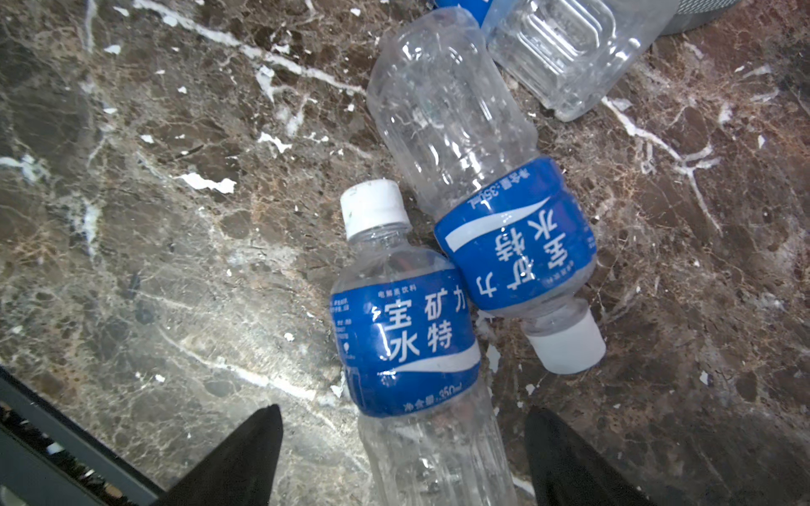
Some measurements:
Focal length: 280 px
1. Of the gripper's right or left sides in the wrist camera view, which one has the blue-labelled bottle located at 513,230?
right
2. If the wrist camera were aimed at the white cap located at 372,206, which way should it pan to aim at the blue-labelled bottle located at 513,230, left or right?
right
